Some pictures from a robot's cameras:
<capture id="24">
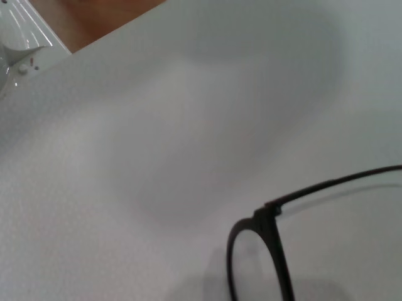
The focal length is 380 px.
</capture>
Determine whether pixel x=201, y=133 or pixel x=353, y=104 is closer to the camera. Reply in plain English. Pixel x=201, y=133.
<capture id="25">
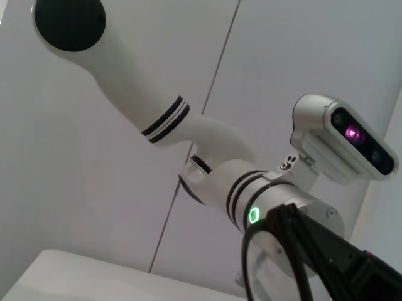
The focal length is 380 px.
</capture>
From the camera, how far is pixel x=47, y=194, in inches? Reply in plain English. That's 28.2in.
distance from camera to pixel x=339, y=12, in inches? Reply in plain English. Maybe 29.6in.
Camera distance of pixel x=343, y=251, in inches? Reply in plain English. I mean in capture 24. About 9.4in.
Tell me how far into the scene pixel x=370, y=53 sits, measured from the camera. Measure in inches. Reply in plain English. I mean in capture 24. Estimated at 10.9in.
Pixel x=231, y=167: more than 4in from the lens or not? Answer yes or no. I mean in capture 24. Yes
